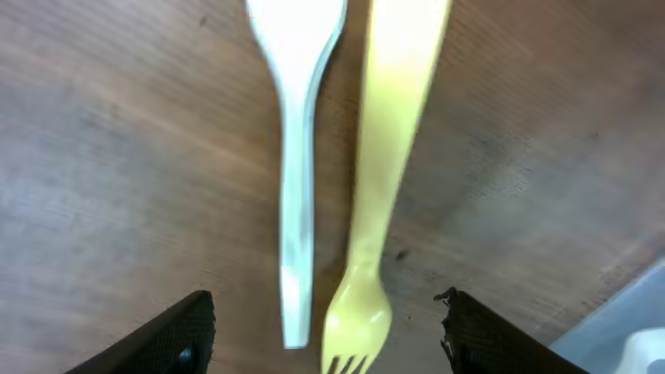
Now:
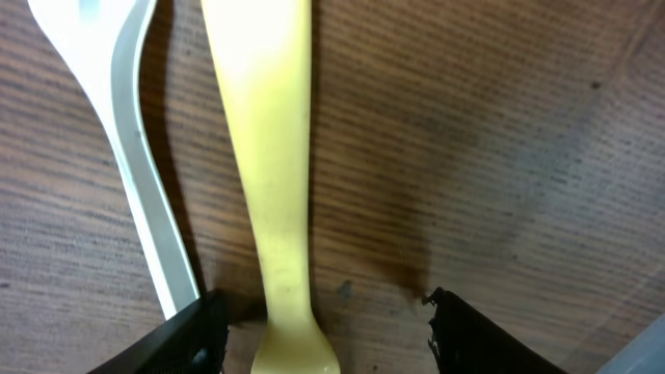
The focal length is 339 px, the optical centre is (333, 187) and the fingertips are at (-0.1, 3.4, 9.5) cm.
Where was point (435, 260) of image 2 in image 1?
[466, 247]
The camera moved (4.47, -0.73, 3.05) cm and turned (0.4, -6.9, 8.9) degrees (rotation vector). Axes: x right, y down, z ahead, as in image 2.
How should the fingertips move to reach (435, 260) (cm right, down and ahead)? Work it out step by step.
Same point in image 1: (466, 247)
Lens distortion: small
With the camera's turn undone = (466, 247) rotated by (-0.4, 6.9, -8.9) degrees = (524, 227)
Parallax in x = 524 - 435 = 89 px
Pixels from centre = 524 - 333 = 191 px
Depth = (focal length × move right - pixels from centre × move ahead) / parallax = (339 × 4.47 - 191 × 3.05) / 89 = (1515.33 - 582.55) / 89 = 932.78 / 89 = 10.5 cm
Right of the camera = (x - centre x) × depth / focal length = (435 - 333) × 10.5 / 339 = 3.2 cm
Down from the camera = (y - centre y) × depth / focal length = (260 - 187) × 10.5 / 339 = 2.3 cm
Offset = (right, down, depth) - fingertips = (3.2, 2.3, 10.5) - (-0.1, 3.4, 9.5) = (3.3, -1.1, 1.0) cm
Is that point where the fingertips would close? maybe
